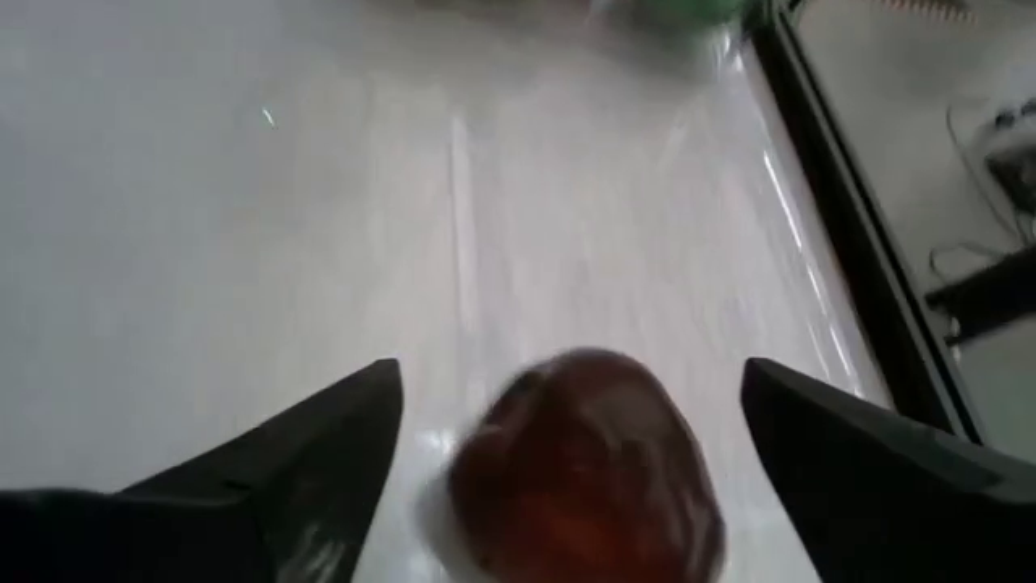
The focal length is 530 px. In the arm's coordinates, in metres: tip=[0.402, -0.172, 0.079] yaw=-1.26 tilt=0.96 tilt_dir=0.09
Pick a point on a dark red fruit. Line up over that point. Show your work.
Dark red fruit: pixel (586, 462)
Spot straight below the gripper: (520, 431)
Error right in the picture ≈ 0.014 m
Error up in the picture ≈ -0.009 m
Picture right, in the arm's axes = (cos(yaw), sin(yaw)) = (cos(-1.26), sin(-1.26)) = (0.306, -0.952)
Picture up, in the arm's axes = (-sin(yaw), cos(yaw)) = (0.952, 0.306)
Move = error right × picture right + error up × picture up = 0.014 × (0.306, -0.952) + (-0.009) × (0.952, 0.306) = (-0.004, -0.016) m
Goal = tip + move = (0.402, -0.172) + (-0.004, -0.016) = (0.398, -0.188) m
Length of the move = √((-0.004)² + (-0.016)²) = 0.016 m
Lined up before the move (within 0.02 m)? 0.016 < 0.02, so yes
